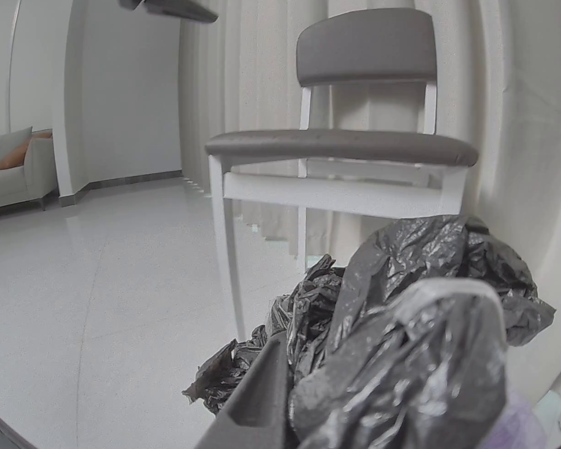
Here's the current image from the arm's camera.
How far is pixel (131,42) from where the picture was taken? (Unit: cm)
Around 202.0 centimetres
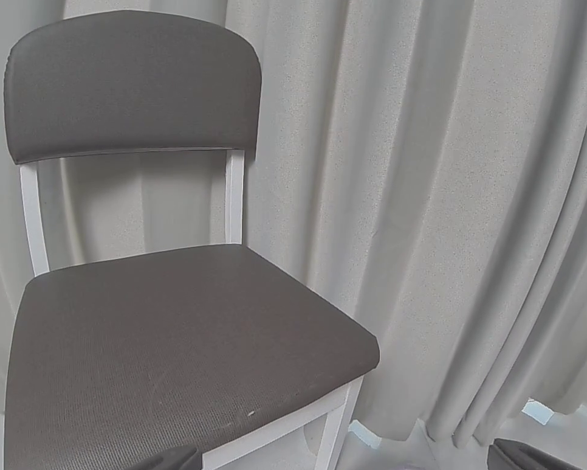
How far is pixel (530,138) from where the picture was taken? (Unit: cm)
Around 39.6 centimetres
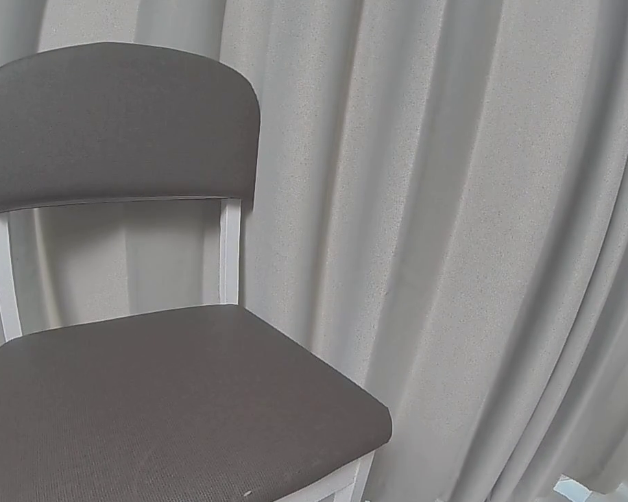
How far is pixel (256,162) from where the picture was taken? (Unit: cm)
Around 56.3 centimetres
